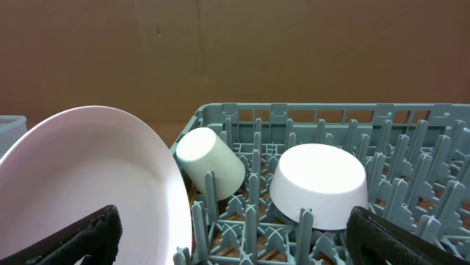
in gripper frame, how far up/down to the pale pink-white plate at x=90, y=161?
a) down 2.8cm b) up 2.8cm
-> a)
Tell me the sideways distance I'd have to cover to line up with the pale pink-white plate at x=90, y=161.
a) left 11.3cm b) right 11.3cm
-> a)
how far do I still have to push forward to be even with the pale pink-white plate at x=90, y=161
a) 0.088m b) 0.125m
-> a)
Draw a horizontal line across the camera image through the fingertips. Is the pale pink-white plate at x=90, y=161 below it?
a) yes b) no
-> b)
